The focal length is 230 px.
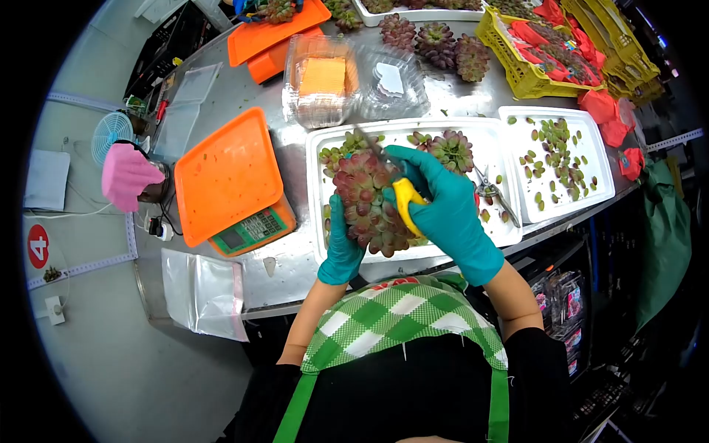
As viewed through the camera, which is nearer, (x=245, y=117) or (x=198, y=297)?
(x=245, y=117)

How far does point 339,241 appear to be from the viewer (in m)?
0.294

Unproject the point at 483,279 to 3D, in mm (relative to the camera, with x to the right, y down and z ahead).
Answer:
(123, 56, 219)

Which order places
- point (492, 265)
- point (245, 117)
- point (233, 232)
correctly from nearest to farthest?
point (492, 265), point (245, 117), point (233, 232)

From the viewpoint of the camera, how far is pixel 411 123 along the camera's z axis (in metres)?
0.452

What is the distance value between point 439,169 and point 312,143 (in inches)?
14.15

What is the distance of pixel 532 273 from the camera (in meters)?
0.505

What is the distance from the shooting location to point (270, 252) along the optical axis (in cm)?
52.6

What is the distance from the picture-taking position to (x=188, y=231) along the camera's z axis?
41.5cm

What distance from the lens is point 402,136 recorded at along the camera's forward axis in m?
0.483

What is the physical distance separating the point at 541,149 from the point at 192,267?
106.3 cm

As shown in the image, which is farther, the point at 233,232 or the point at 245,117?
the point at 233,232

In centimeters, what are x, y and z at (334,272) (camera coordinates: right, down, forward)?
(-5.0, 6.4, 32.0)

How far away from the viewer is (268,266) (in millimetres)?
524

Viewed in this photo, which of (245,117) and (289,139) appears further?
(289,139)

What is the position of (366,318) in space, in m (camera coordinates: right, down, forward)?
(-0.004, 0.093, 0.218)

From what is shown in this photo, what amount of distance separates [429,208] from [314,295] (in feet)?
0.734

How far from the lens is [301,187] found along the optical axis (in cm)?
52.1

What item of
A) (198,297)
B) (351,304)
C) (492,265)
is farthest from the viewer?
(198,297)

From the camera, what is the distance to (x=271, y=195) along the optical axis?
40.1cm

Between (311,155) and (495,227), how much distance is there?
1.478ft

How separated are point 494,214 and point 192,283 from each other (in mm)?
851

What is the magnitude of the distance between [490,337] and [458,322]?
5.0 centimetres
